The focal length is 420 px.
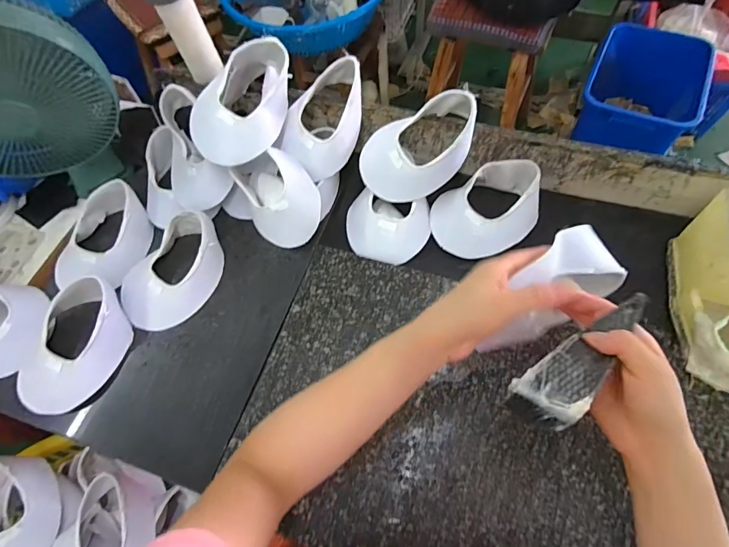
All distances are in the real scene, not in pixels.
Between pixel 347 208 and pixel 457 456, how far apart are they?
1.261 ft

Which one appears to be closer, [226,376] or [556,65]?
[226,376]

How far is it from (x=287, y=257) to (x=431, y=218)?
0.717 feet

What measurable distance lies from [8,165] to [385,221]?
1.711 feet

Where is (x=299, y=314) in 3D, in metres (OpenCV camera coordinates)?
(-0.087, 0.055, 0.554)

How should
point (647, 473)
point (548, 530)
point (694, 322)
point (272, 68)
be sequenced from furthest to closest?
point (272, 68) → point (694, 322) → point (548, 530) → point (647, 473)

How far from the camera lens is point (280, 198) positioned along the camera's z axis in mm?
569

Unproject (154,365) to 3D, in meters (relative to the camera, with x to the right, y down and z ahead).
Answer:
(-0.271, 0.119, 0.536)

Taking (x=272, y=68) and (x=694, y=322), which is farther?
(x=272, y=68)

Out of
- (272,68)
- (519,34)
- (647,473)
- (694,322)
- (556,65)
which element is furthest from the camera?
(556,65)

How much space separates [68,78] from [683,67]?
155.9cm

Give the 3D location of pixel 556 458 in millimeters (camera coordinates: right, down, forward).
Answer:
(207, 199, 447)

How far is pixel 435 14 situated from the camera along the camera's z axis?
1.212 metres

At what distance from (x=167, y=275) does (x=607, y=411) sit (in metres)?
0.553

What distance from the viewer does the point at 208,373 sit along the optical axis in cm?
52.9

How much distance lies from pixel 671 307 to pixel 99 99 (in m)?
0.781

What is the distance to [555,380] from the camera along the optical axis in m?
0.339

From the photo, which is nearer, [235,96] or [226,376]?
[226,376]

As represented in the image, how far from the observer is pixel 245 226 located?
63.9cm

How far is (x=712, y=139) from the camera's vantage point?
155.4cm

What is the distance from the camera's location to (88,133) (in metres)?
0.570

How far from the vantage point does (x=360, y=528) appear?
43.0 cm

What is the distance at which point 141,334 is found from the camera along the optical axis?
1.812ft
